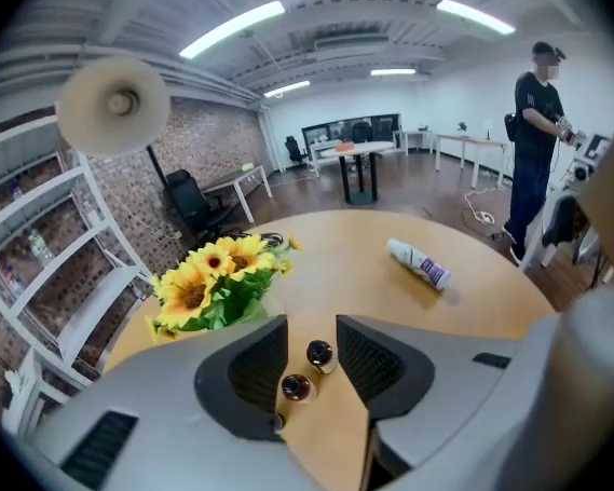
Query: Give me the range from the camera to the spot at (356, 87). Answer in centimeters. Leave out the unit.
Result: 373.3
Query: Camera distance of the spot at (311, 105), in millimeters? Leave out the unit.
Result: 4235
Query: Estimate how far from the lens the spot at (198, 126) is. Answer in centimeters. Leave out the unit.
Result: 219.1
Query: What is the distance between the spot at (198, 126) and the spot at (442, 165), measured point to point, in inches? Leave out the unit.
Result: 210.9
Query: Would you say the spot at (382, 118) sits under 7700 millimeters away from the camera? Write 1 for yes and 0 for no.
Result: 1
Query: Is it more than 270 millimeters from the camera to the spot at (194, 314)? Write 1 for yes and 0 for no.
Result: 0
